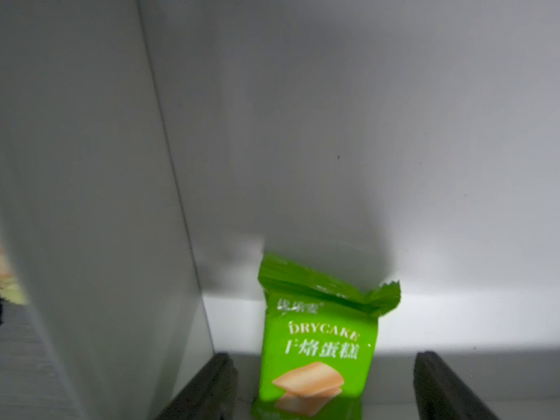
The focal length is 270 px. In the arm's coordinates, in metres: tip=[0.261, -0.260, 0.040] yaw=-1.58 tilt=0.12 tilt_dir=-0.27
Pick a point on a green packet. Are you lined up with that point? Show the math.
Green packet: at (322, 316)
Where the gripper would land: (315, 355)
Gap right in the image ≈ 0.003 m
Gap up in the image ≈ 0.016 m
Image right, in the arm's axes = (cos(yaw), sin(yaw)) = (cos(-1.58), sin(-1.58)) = (-0.009, -1.000)
Image up, in the arm's axes = (-sin(yaw), cos(yaw)) = (1.000, -0.009)
Move = gap right × image right + gap up × image up = 0.003 × (-0.009, -1.000) + 0.016 × (1.000, -0.009) = (0.016, -0.003) m
Target = tip + move = (0.261, -0.260) + (0.016, -0.003) = (0.277, -0.263) m
Length of the move = √(0.016² + (-0.003)²) = 0.016 m
Lined up (within 0.02 m)? 0.016 < 0.02, so yes
